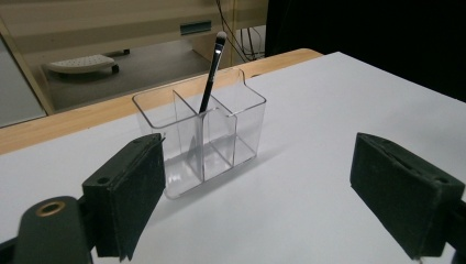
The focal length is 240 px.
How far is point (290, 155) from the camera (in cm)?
32.0
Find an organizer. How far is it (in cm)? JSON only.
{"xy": [211, 143], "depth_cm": 24.3}
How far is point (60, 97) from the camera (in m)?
1.472
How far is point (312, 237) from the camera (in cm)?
23.5
